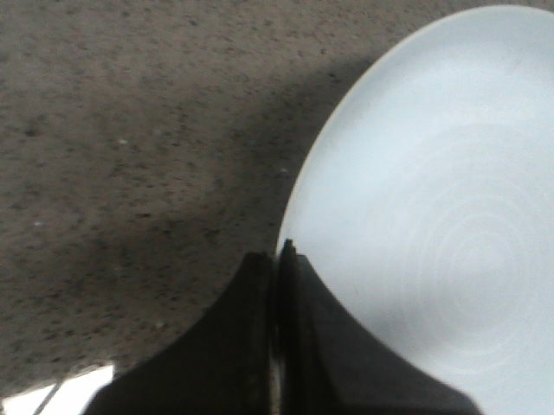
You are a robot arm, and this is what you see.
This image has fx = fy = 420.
The camera's distance to point (x=183, y=303) comes out to 19 cm.
Measured in 3D, the distance from point (x=193, y=251) to point (x=299, y=373) is 13 cm.
From the lens, point (x=299, y=373) is about 7 cm away.
Between point (x=9, y=182) and point (x=333, y=331), the one lying at greater depth is point (x=9, y=182).
The camera sees point (x=193, y=251) at a depth of 19 cm.
Looking through the camera, point (x=188, y=178) is about 20 cm away.
Along the camera's viewing axis, point (x=144, y=335) is 18 cm out.
